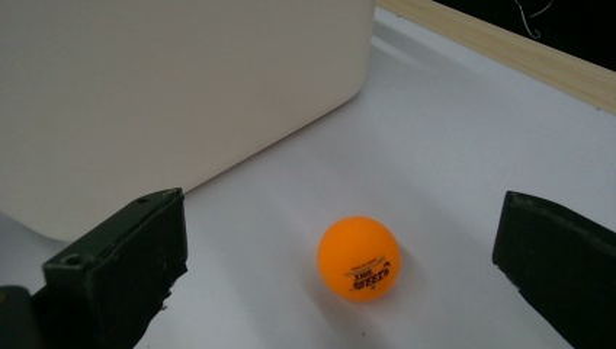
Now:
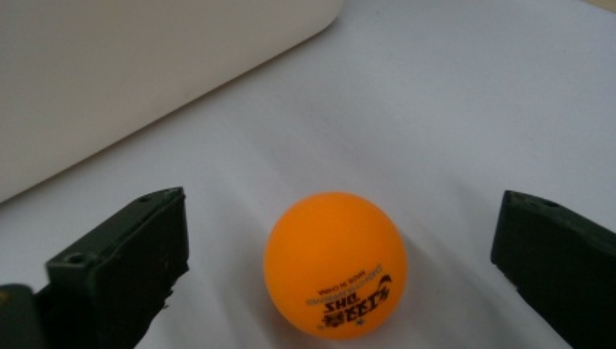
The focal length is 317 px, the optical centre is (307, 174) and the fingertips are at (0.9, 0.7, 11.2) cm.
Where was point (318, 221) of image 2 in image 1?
[350, 231]
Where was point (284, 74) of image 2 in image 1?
[320, 134]
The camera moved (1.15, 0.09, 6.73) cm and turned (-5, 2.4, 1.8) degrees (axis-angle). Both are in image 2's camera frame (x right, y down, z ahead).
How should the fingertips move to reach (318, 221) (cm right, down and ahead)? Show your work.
In image 1: (350, 231)
Lens distortion: small
With the camera's turn undone = (350, 231) rotated by (5, -2.4, -1.8) degrees = (337, 201)
Shift in y = 201 − 221 = -20 px
Pixels from centre = 201 − 174 = 27 px
Depth = (focal length × move down − pixels from centre × move ahead) ÷ shift = (317 × 0.09 − 27 × 6.73) ÷ (-20) = (28.53 − 181.71) ÷ (-20) = -153.18 ÷ (-20) = 7.7 cm
Right of the camera = (x − centre x) × depth ÷ focal length = (318 − 307) × 7.7 ÷ 317 = 0.3 cm
Down from the camera = (y − centre y) × depth ÷ focal length = (221 − 174) × 7.7 ÷ 317 = 1.1 cm
Offset = (right, down, depth) − fingertips = (0.3, 1.1, 7.7) − (0.9, 0.7, 11.2) = (-0.6, 0.4, -3.5) cm
Would closing now pinch that exact spot? maybe
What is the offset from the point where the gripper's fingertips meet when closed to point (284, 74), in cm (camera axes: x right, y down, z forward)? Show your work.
In image 1: (320, 134)
Lens distortion: small
With the camera's turn undone = (320, 134) rotated by (5, -2.4, -1.8) degrees = (305, 105)
Shift in y = 105 − 74 = 31 px
Pixels from centre = 105 − 174 = -69 px
Depth = (focal length × move down − pixels from centre × move ahead) ÷ shift = (317 × 0.09 − (-69) × 6.73) ÷ 31 = (28.53 − (-464.37)) ÷ 31 = 492.9 ÷ 31 = 15.9 cm
Right of the camera = (x − centre x) × depth ÷ focal length = (284 − 307) × 15.9 ÷ 317 = -1.2 cm
Down from the camera = (y − centre y) × depth ÷ focal length = (74 − 174) × 15.9 ÷ 317 = -5.0 cm
Offset = (right, down, depth) − fingertips = (-1.2, -5.0, 15.9) − (0.9, 0.7, 11.2) = (-2.1, -5.7, 4.7) cm
Would closing now pinch that exact spot? no
